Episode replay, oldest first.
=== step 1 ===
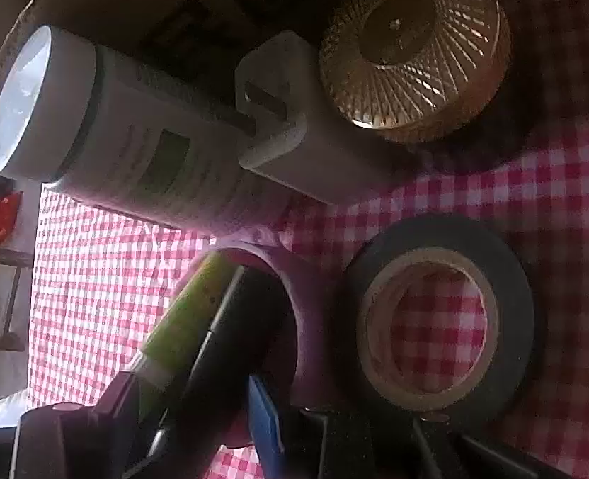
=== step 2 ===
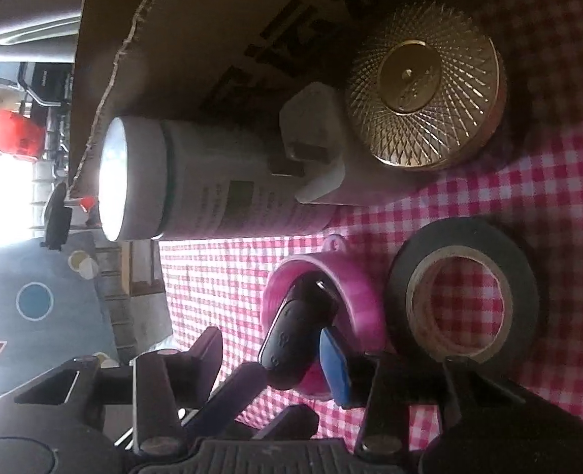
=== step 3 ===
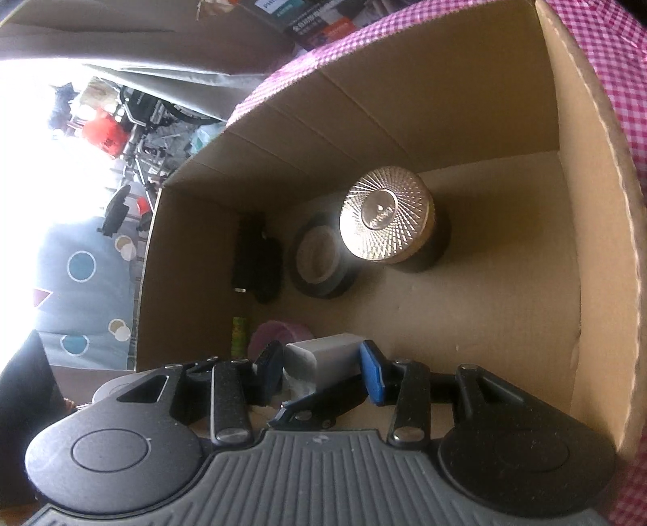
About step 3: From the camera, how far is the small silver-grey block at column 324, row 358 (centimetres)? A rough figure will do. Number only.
12
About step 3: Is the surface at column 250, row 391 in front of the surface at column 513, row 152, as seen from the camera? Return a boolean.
true
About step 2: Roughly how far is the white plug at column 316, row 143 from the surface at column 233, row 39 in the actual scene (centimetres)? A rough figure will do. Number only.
5
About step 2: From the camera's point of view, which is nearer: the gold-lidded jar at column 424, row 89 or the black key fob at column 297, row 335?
gold-lidded jar
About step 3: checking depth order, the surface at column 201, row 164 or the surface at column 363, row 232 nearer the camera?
surface at column 363, row 232
